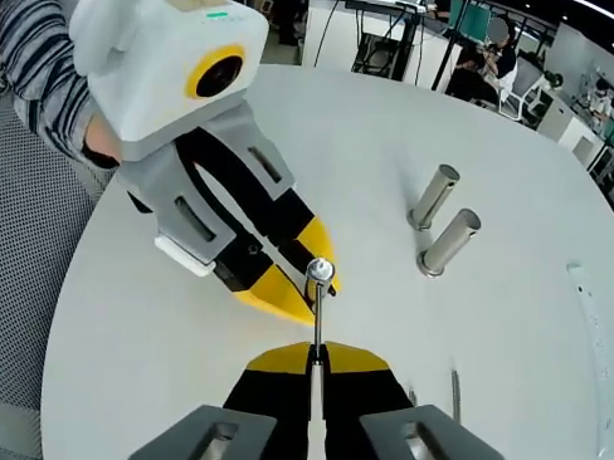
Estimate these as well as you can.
Report the depth value at the spot at (486, 214). In inches, please.
Answer: 10.3 inches
Report the depth value at the spot at (282, 199). In inches, please.
Answer: 5.8 inches
Report the depth value at the spot at (293, 303). In inches, please.
Answer: 5.3 inches
Report the depth value at the spot at (180, 307). In inches, please.
Answer: 6.5 inches
Report the depth value at the spot at (191, 363). In inches, please.
Answer: 5.6 inches
